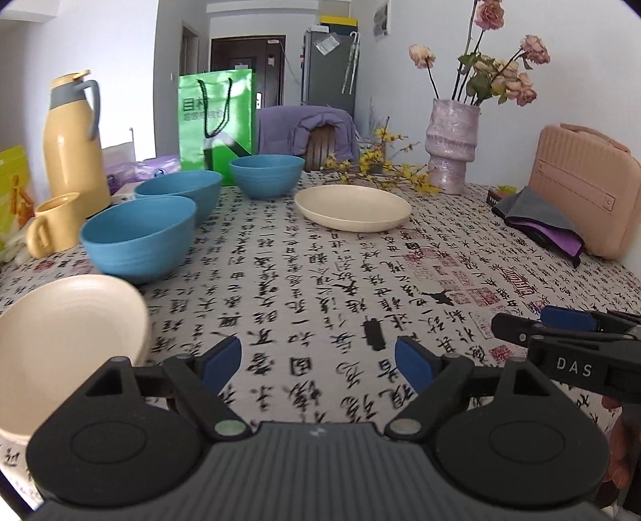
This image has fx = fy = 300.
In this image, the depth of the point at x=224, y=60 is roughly 3874 millimeters.
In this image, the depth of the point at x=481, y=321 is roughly 282 millimeters.
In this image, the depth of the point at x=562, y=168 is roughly 497 millimeters.
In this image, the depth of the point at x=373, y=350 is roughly 249 millimeters.
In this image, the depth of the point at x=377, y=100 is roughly 2252 millimeters.
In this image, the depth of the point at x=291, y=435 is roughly 56 millimeters.
